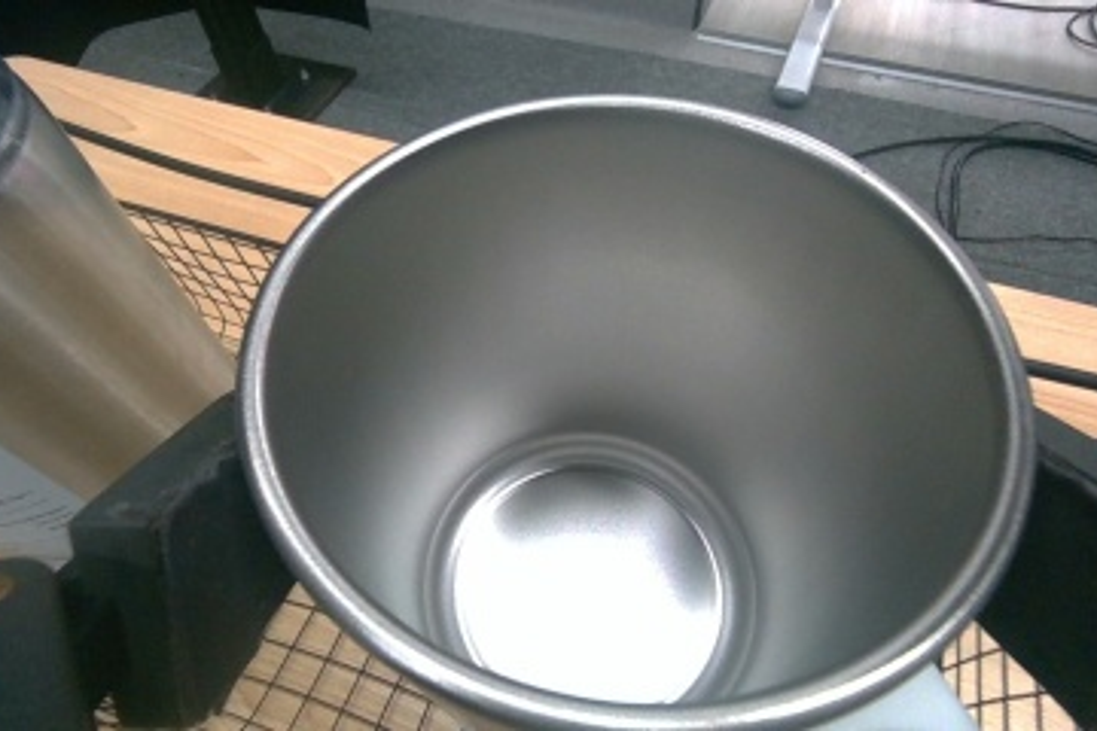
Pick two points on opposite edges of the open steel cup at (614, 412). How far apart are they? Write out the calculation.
Actual span ~ 8.0 cm
Opposite edges: (242, 412), (1031, 412)
Span in the image = 1031 - 242 = 789 px
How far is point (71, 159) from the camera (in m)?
0.143
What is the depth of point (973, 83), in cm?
141.3
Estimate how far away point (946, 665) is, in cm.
21.6
